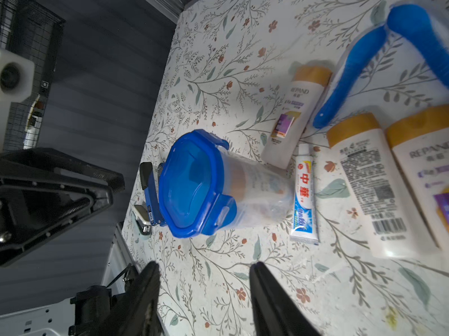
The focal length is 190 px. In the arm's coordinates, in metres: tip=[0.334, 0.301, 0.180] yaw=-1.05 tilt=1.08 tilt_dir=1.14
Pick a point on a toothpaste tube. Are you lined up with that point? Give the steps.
Toothpaste tube: at (304, 197)
Where the gripper would land if lowered straight down: (323, 254)
Error right in the picture ≈ -0.005 m
Error up in the picture ≈ 0.056 m
Picture right, in the arm's axes = (cos(yaw), sin(yaw)) = (cos(-1.05), sin(-1.05)) = (0.498, -0.867)
Picture up, in the arm's axes = (-sin(yaw), cos(yaw)) = (0.867, 0.498)
Move = error right × picture right + error up × picture up = -0.005 × (0.498, -0.867) + 0.056 × (0.867, 0.498) = (0.046, 0.032) m
Goal = tip + move = (0.334, 0.301) + (0.046, 0.032) = (0.380, 0.333) m
Length of the move = √(0.046² + 0.032²) = 0.056 m
Lined up (within 0.02 m)? 0.056 ≥ 0.02, so no
